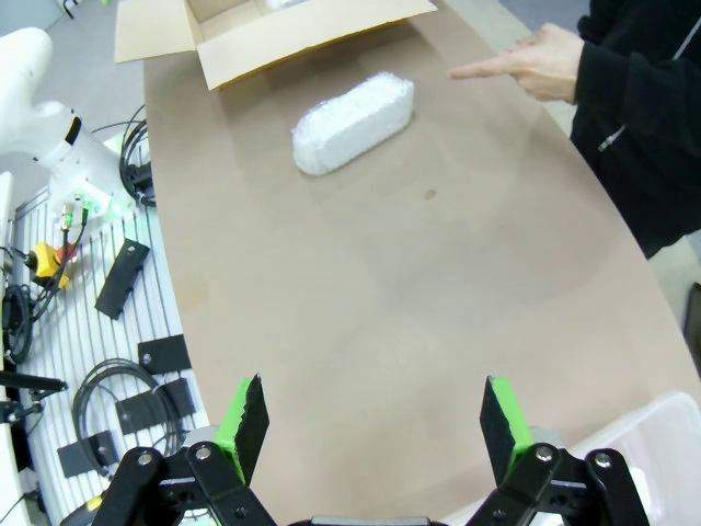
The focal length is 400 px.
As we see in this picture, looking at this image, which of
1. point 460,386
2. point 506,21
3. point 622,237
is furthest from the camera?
point 506,21

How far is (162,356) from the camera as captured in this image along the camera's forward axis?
0.60m

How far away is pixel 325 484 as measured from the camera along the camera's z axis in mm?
393

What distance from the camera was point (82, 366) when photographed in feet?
2.03

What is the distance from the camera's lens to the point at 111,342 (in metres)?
0.63

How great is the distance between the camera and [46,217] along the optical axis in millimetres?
733

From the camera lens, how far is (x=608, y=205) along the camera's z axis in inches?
18.21

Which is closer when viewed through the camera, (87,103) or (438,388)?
(438,388)

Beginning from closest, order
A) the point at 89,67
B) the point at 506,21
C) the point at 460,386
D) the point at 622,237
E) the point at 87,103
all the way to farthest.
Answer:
the point at 460,386
the point at 622,237
the point at 506,21
the point at 87,103
the point at 89,67

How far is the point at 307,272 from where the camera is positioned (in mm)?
476

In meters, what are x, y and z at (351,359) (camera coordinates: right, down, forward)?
(0.001, 0.099, 0.437)

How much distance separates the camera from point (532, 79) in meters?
0.36

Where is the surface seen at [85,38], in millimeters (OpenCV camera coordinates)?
(-2097, -1847, 2239)

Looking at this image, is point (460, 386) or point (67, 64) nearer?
point (460, 386)

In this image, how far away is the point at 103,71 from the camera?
200.9 cm

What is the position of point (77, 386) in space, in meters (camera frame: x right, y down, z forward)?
(-0.520, 0.219, 0.606)

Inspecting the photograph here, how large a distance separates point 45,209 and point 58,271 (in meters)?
0.25

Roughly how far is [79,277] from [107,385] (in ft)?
0.79

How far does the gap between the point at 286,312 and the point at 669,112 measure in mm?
492

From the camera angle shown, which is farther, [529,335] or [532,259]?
[532,259]

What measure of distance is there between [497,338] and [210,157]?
0.47m

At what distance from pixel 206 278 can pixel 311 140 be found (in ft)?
0.72

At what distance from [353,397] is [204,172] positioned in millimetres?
378
